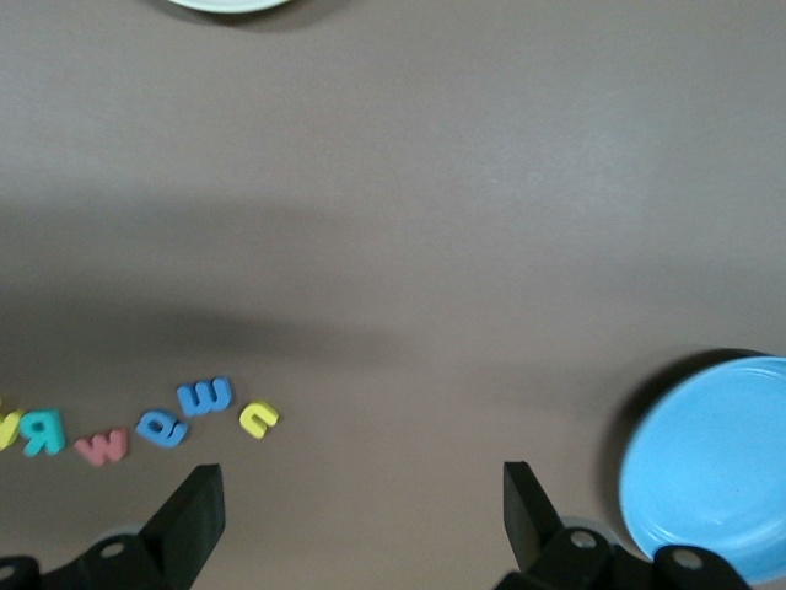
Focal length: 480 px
The horizontal offset in the image from the tool tip to the blue plate at 719,473 is 28 cm right.
In the end effector frame, the vertical misalignment between the approach axis and the blue plate at 719,473 is 11 cm down.
